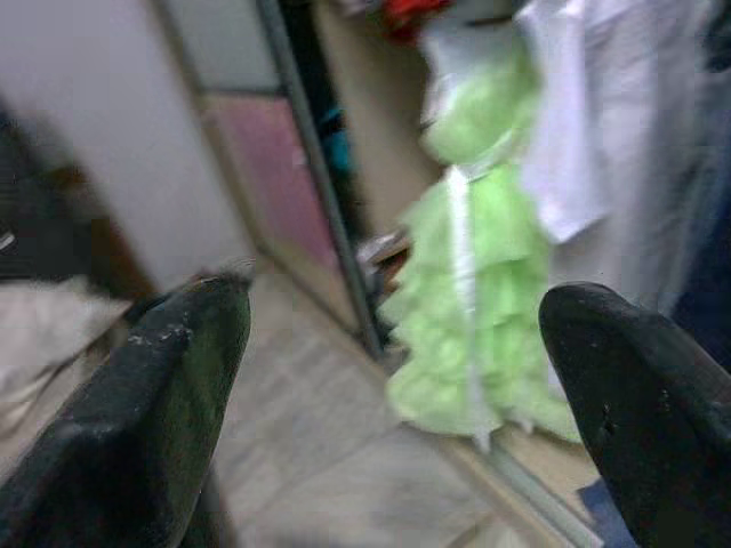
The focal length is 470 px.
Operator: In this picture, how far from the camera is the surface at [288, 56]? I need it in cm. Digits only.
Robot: 79.8
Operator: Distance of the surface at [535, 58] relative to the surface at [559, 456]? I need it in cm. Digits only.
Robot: 62.7
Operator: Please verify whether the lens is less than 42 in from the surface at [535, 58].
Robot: yes
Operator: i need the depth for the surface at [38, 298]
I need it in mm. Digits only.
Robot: 841
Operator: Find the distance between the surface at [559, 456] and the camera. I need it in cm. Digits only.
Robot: 78.7
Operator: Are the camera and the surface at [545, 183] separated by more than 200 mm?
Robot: yes
